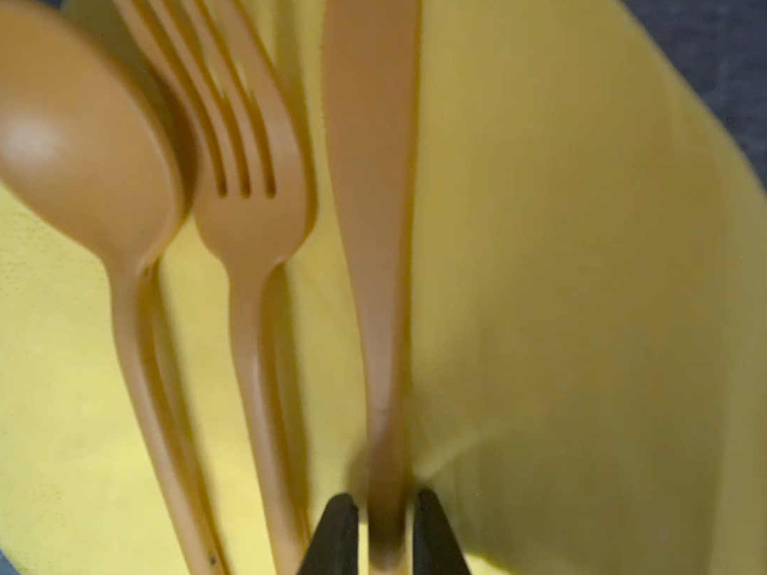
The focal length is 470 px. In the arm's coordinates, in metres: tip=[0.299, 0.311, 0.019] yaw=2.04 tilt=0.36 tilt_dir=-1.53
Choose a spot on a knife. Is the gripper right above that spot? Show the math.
Knife: at (370, 145)
Spot straight below the gripper: (380, 527)
Error right in the picture ≈ -0.001 m
Error up in the picture ≈ 0.070 m
Picture right, in the arm's axes = (cos(yaw), sin(yaw)) = (cos(2.04), sin(2.04)) = (-0.452, 0.892)
Picture up, in the arm's axes = (-sin(yaw), cos(yaw)) = (-0.892, -0.452)
Move = error right × picture right + error up × picture up = -0.001 × (-0.452, 0.892) + 0.070 × (-0.892, -0.452) = (-0.062, -0.033) m
Target = tip + move = (0.299, 0.311) + (-0.062, -0.033) = (0.237, 0.278) m
Length of the move = √((-0.062)² + (-0.033)²) = 0.070 m
Lined up (within 0.02 m)? 0.070 ≥ 0.02, so no
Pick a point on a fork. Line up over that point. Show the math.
Fork: at (248, 203)
Spot straight below the gripper: (380, 527)
Error right in the picture ≈ -0.023 m
Error up in the picture ≈ 0.060 m
Picture right, in the arm's axes = (cos(yaw), sin(yaw)) = (cos(2.04), sin(2.04)) = (-0.452, 0.892)
Picture up, in the arm's axes = (-sin(yaw), cos(yaw)) = (-0.892, -0.452)
Move = error right × picture right + error up × picture up = -0.023 × (-0.452, 0.892) + 0.060 × (-0.892, -0.452) = (-0.043, -0.048) m
Target = tip + move = (0.299, 0.311) + (-0.043, -0.048) = (0.256, 0.263) m
Length of the move = √((-0.043)² + (-0.048)²) = 0.064 m
Already lined up (within 0.02 m)? 0.064 ≥ 0.02, so no
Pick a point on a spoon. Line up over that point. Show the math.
Spoon: at (58, 131)
Spot straight below the gripper: (380, 527)
Error right in the picture ≈ -0.049 m
Error up in the picture ≈ 0.072 m
Picture right, in the arm's axes = (cos(yaw), sin(yaw)) = (cos(2.04), sin(2.04)) = (-0.452, 0.892)
Picture up, in the arm's axes = (-sin(yaw), cos(yaw)) = (-0.892, -0.452)
Move = error right × picture right + error up × picture up = -0.049 × (-0.452, 0.892) + 0.072 × (-0.892, -0.452) = (-0.042, -0.076) m
Target = tip + move = (0.299, 0.311) + (-0.042, -0.076) = (0.257, 0.235) m
Length of the move = √((-0.042)² + (-0.076)²) = 0.087 m
Already lined up (within 0.02 m)? 0.087 ≥ 0.02, so no
